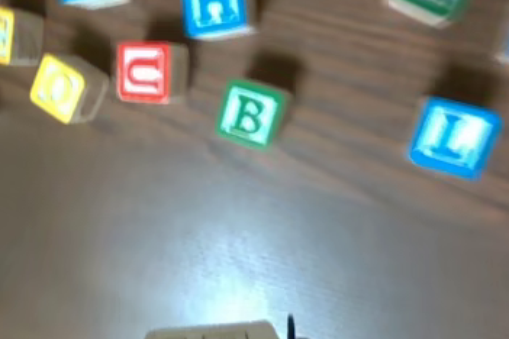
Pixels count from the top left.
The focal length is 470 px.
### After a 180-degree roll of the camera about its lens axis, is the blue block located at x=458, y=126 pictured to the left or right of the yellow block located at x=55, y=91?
left

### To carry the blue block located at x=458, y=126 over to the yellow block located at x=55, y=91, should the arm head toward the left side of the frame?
yes

